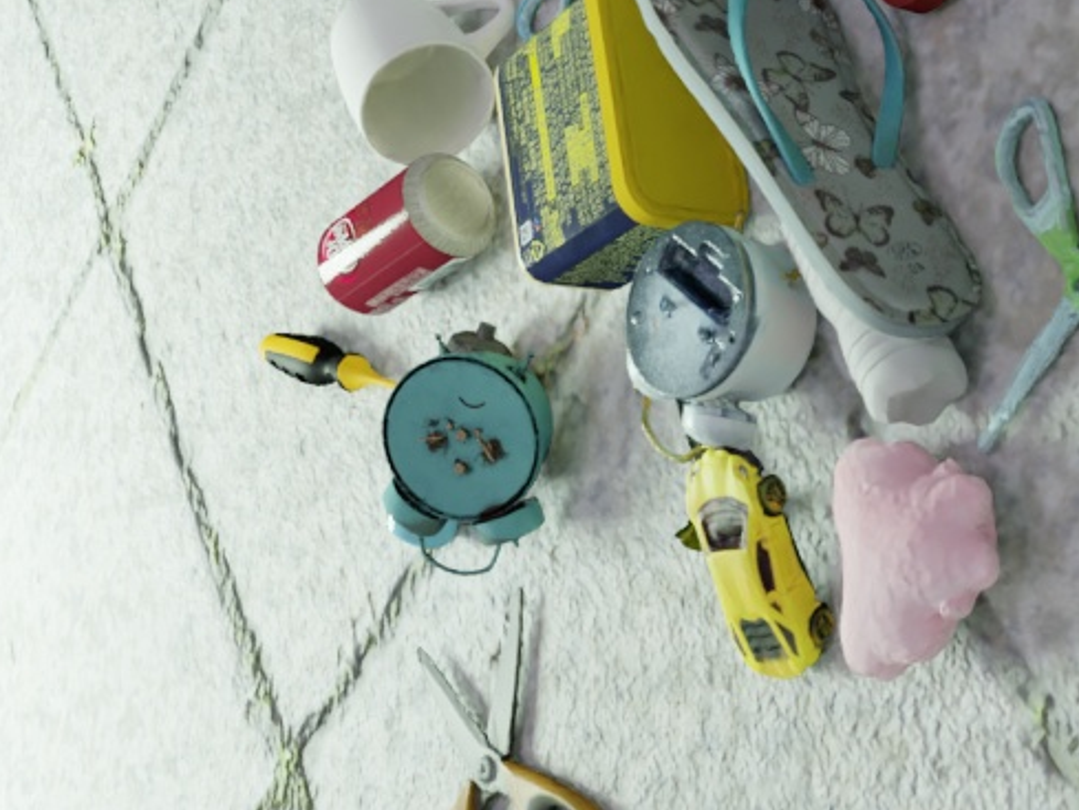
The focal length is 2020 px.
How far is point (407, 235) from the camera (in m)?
1.137
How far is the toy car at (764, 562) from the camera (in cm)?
90.4
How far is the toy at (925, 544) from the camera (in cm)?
83.1
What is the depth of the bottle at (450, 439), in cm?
112.2
